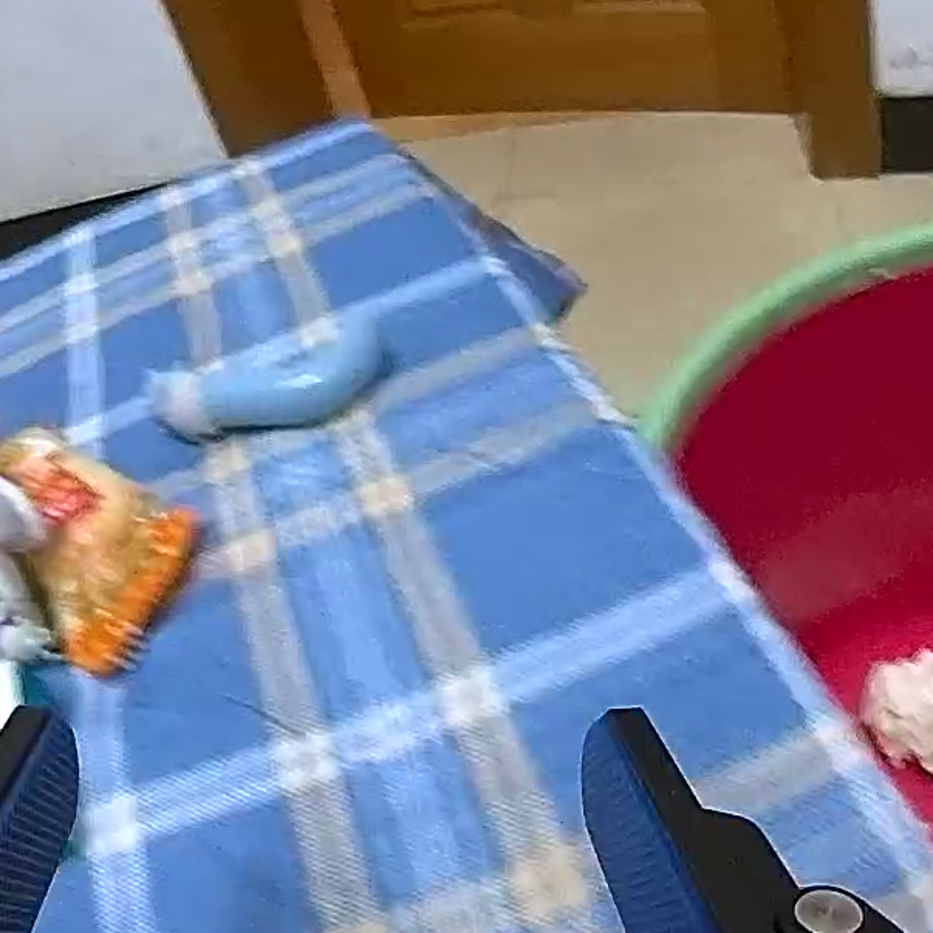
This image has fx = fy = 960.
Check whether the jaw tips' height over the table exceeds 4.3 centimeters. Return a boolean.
True.

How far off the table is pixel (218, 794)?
0.0 centimeters.

